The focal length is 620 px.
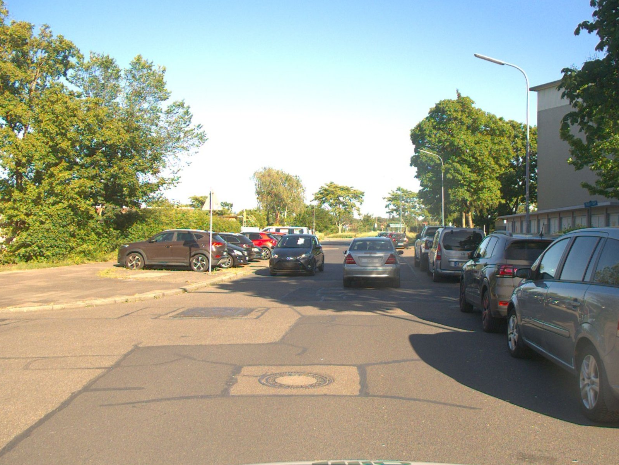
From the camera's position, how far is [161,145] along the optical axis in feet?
108

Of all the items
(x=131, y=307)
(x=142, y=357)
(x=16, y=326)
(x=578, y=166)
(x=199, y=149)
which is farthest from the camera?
(x=199, y=149)

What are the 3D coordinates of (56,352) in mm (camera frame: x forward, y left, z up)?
(8552, 3417, -1534)

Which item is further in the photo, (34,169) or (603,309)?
(34,169)

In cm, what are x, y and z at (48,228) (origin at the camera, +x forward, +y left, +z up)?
(2555, 1053, 14)

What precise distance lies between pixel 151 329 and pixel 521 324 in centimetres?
583

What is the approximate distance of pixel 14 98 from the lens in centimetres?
2486

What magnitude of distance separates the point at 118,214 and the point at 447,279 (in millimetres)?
17201

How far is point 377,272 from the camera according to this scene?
17413 mm

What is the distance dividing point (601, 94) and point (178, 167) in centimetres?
2450

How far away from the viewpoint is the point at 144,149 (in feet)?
108

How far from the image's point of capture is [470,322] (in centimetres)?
1096

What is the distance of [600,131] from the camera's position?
44.3 ft

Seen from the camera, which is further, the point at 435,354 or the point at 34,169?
the point at 34,169

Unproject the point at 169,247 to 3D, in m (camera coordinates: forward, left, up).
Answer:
(25.46, 5.65, -0.59)

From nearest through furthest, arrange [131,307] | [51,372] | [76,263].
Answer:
1. [51,372]
2. [131,307]
3. [76,263]

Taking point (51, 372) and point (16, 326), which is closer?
point (51, 372)

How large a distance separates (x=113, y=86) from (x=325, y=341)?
25987 mm

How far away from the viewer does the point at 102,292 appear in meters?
16.0

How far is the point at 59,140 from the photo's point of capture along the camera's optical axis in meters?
25.7

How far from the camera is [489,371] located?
6.94 metres

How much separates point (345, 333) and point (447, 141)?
5266cm

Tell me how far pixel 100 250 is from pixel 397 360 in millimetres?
24874
